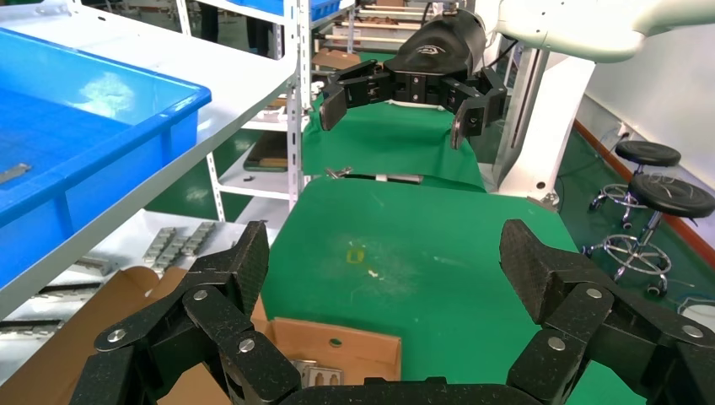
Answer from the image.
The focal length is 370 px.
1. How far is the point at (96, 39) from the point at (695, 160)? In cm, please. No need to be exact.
I get 294 centimetres.
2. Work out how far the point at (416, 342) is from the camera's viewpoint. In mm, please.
Looks like 537 millimetres.
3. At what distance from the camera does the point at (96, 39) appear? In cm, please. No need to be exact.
The depth is 61 centimetres.
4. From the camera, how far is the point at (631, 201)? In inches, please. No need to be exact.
Maybe 93 inches.
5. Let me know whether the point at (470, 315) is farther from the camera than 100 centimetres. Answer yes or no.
No
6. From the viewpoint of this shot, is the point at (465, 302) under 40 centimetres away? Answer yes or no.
No
